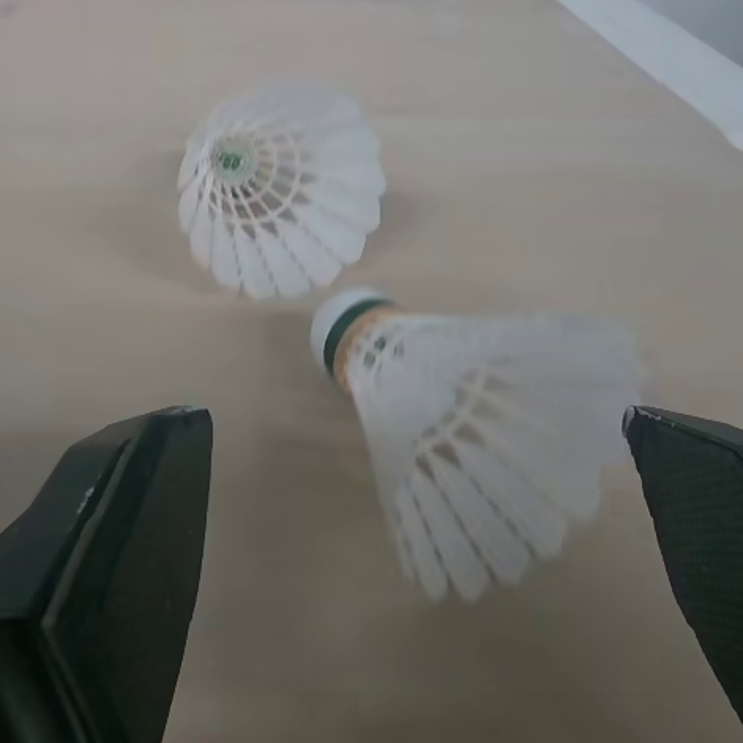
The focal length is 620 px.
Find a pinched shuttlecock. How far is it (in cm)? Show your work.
Pixel: (283, 183)
Edges: (281, 85), (281, 295)
Size in pixels = 295 − 85 = 210 px
Real size ≈ 6.1 cm
Depth = focal length × real size ÷ size in pixels = 620 × 6.1 ÷ 210 = 18.0 cm
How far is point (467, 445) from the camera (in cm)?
11.9
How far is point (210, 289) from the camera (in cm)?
18.1
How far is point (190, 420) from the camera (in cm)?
8.9
